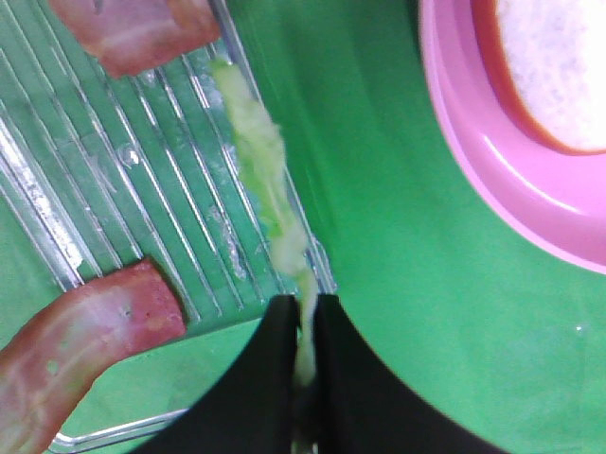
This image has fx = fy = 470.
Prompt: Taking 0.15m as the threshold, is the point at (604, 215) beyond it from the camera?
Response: Yep

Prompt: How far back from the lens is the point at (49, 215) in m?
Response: 0.208m

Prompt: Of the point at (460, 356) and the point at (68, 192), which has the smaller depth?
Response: The point at (68, 192)

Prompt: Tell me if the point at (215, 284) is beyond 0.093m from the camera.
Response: Yep

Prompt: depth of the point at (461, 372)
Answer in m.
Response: 0.240m

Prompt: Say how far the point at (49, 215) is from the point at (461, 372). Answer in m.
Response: 0.211m

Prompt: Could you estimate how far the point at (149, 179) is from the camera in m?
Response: 0.201m

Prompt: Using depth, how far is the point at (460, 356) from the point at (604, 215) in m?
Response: 0.095m

